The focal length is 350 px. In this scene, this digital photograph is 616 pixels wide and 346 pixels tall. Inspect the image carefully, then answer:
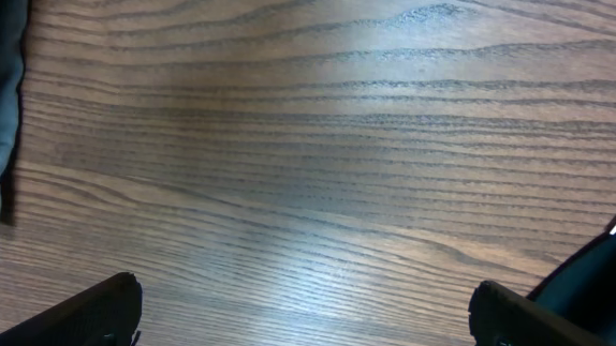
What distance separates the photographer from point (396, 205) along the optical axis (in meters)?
0.199

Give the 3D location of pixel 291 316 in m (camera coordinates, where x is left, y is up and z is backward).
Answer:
(0.011, -0.094, -0.227)

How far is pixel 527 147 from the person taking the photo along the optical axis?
0.187m

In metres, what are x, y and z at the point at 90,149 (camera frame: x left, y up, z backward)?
(0.120, 0.013, -0.191)

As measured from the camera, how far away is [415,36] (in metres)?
0.169

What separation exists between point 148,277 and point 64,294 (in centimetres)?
5.9

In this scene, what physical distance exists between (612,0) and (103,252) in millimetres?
303

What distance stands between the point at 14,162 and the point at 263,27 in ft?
0.524

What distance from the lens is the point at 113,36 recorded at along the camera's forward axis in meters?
0.171

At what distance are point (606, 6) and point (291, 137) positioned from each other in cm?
16.4

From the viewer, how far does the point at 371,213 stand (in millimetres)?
201

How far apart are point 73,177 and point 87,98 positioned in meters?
0.048

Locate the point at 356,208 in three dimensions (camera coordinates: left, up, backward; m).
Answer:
(-0.028, -0.020, -0.200)

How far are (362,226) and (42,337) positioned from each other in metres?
0.163

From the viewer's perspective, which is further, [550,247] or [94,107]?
[550,247]

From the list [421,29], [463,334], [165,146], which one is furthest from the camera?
[463,334]

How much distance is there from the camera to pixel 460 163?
0.190m

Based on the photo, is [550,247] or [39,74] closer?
[39,74]

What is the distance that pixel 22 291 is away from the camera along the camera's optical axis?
0.224m

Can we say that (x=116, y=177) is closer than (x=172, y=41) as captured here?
No

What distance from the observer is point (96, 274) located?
21.9 cm

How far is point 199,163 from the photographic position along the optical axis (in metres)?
0.193

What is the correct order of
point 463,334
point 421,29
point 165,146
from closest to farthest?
point 421,29, point 165,146, point 463,334
